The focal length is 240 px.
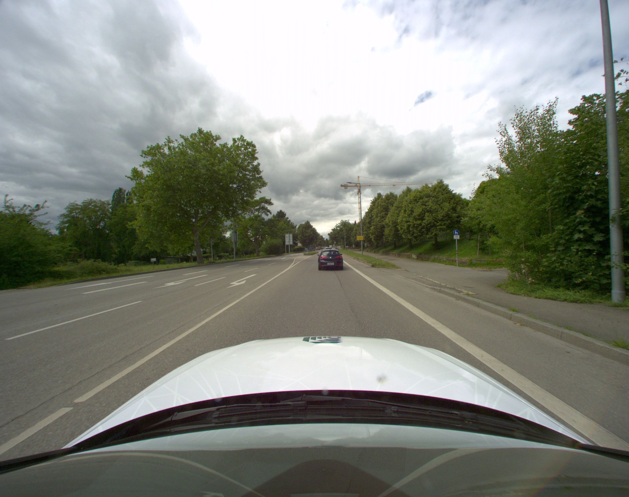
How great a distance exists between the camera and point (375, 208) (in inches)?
2074

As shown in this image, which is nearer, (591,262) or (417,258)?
(591,262)

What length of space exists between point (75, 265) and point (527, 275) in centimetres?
2739

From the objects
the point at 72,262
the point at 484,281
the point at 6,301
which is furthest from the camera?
the point at 72,262

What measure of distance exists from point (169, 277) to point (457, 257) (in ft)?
72.8

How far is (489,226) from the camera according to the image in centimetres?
863

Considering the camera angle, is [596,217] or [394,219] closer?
[596,217]

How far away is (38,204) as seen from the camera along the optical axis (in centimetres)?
1323

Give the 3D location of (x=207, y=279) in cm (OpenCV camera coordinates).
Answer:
(-572, 166, 1204)

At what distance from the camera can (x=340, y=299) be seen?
6.95 m

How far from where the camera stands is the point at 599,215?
226 inches

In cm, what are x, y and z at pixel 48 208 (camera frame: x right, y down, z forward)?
(-1553, -221, 1353)

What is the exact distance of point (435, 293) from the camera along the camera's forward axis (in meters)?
7.62

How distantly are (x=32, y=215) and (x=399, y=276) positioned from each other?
817 inches

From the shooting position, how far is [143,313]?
5.75m

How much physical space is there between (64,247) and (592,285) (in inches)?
1056

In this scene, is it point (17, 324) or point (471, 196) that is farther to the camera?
point (471, 196)

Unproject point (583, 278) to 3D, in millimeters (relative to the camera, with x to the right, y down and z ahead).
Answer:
(6403, 763, 5708)

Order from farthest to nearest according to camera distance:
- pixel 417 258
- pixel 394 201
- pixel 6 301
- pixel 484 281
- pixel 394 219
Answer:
pixel 394 201
pixel 394 219
pixel 417 258
pixel 484 281
pixel 6 301

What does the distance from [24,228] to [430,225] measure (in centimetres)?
3044

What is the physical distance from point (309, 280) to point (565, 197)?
29.5ft

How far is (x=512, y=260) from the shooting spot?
779cm

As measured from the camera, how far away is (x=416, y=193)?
27.5 metres
